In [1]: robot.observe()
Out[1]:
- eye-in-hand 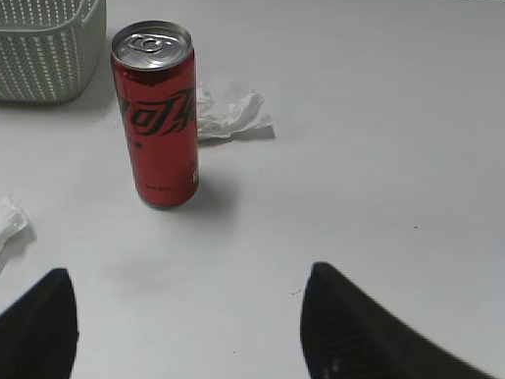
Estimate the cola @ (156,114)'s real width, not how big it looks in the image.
5.3 cm or so.
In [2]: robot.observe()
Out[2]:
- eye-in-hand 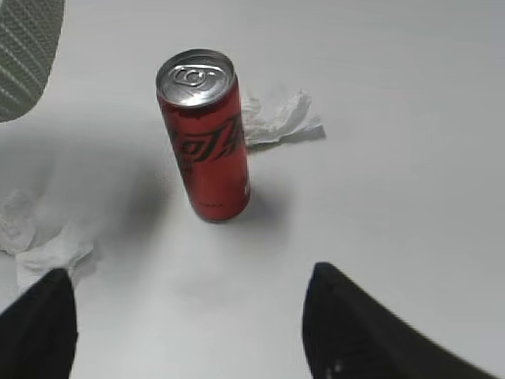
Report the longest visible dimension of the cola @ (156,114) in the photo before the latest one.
I'd guess 14.7 cm.
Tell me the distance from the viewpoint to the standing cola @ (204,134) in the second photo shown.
Its depth is about 32.0 cm.
